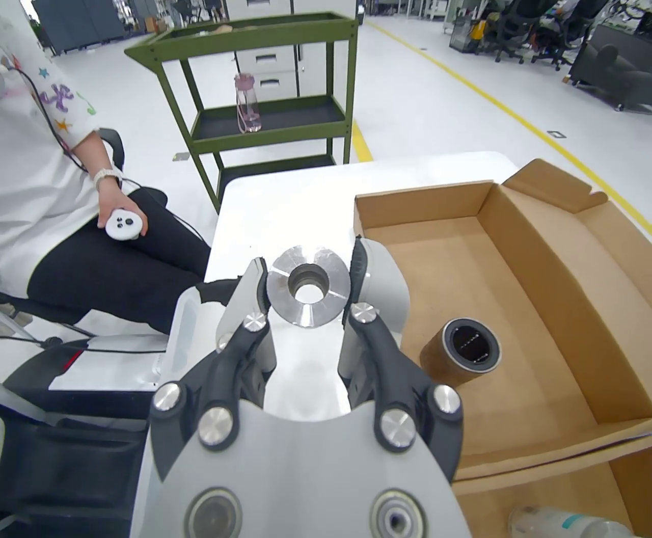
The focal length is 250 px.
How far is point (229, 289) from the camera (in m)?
0.243
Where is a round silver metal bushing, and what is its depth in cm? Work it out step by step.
Position in the image: (318, 260)
Endpoints: (266, 283), (350, 290)
Apparent span = √((350 - 266)² + (290 - 283)²) = 84 px
Actual span ≈ 3.7 cm
Depth = focal length × actual span / apparent span = 250 × 3.7 / 84 = 11.0 cm
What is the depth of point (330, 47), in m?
1.037
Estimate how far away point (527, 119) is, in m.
1.751
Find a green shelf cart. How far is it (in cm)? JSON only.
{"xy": [299, 118], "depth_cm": 104.5}
